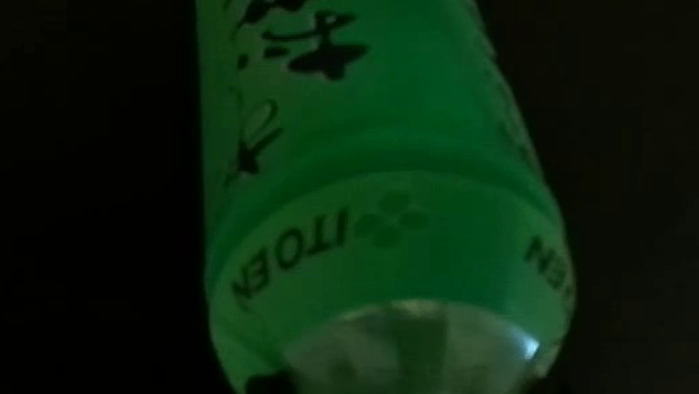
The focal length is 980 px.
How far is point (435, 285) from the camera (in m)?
0.152
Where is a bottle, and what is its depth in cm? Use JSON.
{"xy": [384, 233], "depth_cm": 15.6}
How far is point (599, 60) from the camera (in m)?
0.338
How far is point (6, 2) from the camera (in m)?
0.306
